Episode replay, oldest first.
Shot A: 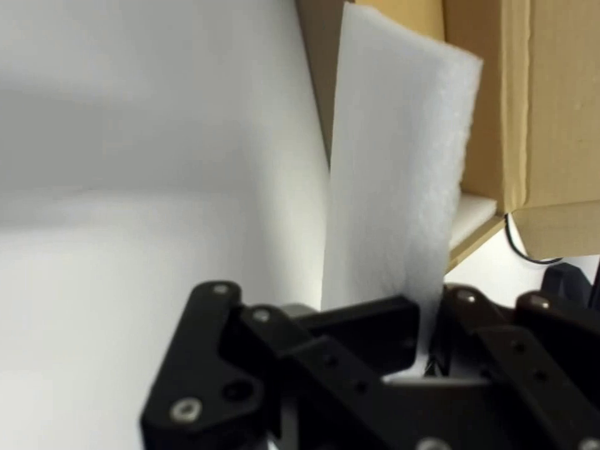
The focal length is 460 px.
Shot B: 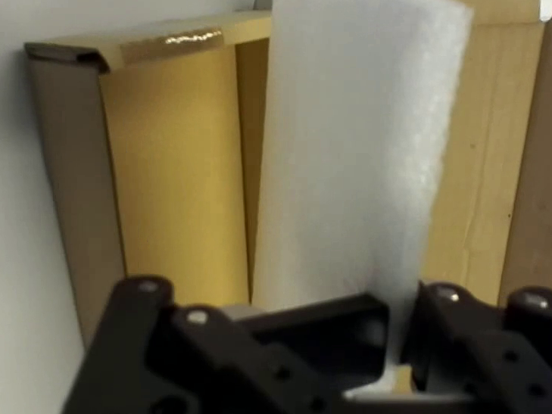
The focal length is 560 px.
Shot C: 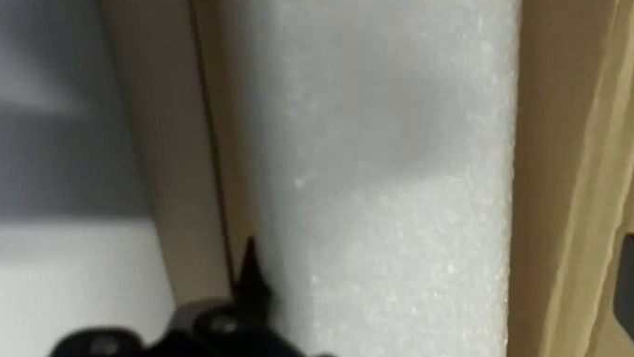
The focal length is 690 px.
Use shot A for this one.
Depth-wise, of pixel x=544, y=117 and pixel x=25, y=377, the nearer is pixel x=25, y=377.
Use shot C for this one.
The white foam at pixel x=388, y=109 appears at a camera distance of 13.9 centimeters.
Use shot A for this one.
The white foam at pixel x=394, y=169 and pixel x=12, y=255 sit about 15.7 centimeters from each other.
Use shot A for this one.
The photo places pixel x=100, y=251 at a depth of 20.7 centimeters.
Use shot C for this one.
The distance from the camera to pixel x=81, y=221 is 15.3 centimeters.
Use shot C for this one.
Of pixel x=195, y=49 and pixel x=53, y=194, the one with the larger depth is pixel x=53, y=194.
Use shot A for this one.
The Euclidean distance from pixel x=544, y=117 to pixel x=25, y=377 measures 32.0 centimeters.
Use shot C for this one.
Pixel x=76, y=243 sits 15.4 centimeters from the camera.
